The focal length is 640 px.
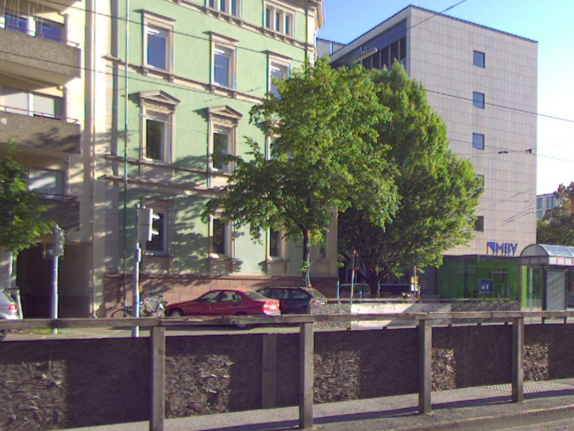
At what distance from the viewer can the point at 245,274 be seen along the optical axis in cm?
3105

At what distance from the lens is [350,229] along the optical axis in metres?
38.7

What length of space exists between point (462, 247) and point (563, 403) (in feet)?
151

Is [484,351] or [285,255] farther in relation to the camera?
[285,255]

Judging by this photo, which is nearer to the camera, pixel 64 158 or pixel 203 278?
pixel 64 158

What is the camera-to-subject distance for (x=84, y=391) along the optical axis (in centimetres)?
509

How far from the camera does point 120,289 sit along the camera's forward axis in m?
27.1

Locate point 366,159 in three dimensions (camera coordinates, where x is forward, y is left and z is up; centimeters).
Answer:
(2742, -345, 231)

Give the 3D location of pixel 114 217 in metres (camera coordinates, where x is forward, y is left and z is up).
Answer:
(27.17, 7.08, -0.13)

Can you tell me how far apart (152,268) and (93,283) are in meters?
2.67

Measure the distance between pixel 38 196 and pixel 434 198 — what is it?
71.2 ft

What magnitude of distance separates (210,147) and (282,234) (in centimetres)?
681

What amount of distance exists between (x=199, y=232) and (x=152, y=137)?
5.13m

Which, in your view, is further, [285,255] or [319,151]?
[285,255]

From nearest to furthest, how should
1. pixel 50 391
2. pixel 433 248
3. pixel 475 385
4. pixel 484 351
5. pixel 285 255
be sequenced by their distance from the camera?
pixel 50 391
pixel 484 351
pixel 475 385
pixel 285 255
pixel 433 248

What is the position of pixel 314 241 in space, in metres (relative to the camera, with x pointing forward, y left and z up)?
(34.04, -1.48, -1.39)

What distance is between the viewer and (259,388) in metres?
5.82

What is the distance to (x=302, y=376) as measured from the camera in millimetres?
5950

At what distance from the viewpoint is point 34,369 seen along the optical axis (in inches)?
196

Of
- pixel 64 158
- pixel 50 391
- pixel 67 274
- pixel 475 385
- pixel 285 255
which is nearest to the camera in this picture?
pixel 50 391

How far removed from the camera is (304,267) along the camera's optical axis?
2780 centimetres

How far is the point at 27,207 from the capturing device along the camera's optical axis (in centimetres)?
2060

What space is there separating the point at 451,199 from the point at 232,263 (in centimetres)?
1395
